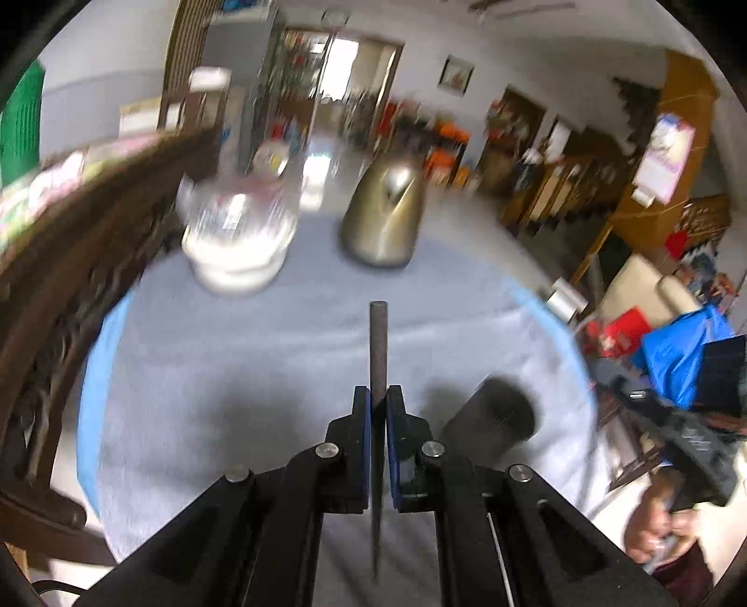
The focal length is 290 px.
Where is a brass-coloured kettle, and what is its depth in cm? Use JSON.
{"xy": [379, 226], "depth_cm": 48.9}
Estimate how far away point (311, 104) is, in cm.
325.4
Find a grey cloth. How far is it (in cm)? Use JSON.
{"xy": [219, 384], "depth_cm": 29.5}
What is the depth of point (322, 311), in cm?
42.7
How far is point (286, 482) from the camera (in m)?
0.064
